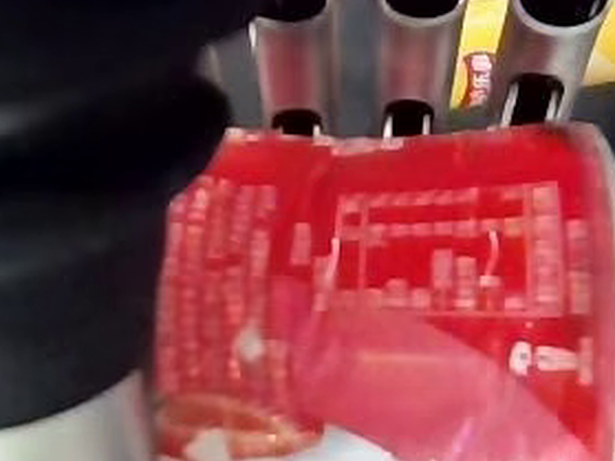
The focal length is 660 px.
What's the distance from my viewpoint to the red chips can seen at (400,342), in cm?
It's about 9.2 cm away.

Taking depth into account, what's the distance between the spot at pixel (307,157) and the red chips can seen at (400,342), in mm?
About 32 mm, straight-line.

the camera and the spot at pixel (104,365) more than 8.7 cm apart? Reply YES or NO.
NO.

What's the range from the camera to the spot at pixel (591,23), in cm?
Its depth is about 11.9 cm.

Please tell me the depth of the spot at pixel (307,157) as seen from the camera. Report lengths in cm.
Roughly 10.4 cm from the viewpoint.

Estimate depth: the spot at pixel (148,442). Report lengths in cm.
Roughly 7.4 cm.

